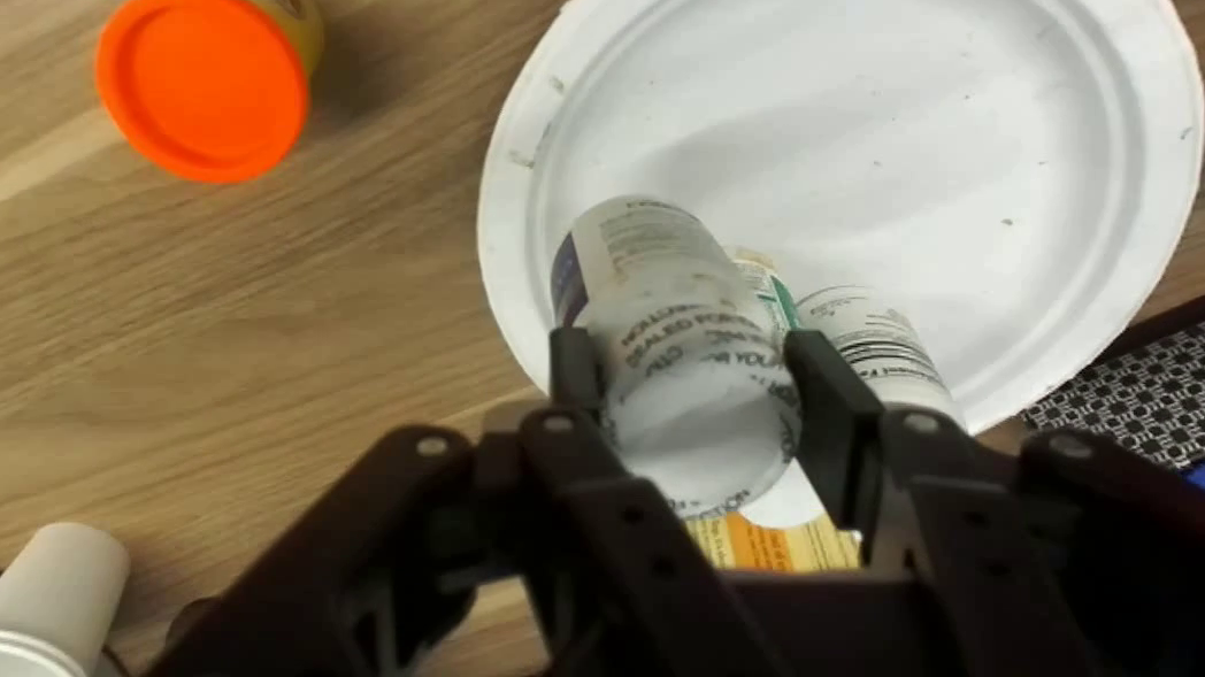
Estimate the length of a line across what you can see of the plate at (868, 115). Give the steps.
Real span ≈ 20.6 cm
Edges: (506, 101), (1201, 173)
Span in the image = sqrt((1201 - 506)^2 + (173 - 101)^2) = 699 px
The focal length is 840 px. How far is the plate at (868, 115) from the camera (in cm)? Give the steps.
Distance from the camera = focal length * real span / span in the image = 840 * 20.6 / 699 = 24.8 cm
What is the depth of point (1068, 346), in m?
0.29
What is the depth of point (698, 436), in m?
0.15
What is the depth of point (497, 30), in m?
0.26
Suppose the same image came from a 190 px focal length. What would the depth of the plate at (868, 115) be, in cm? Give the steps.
Distance from the camera = focal length * real span / span in the image = 190 * 20.6 / 699 = 5.6 cm
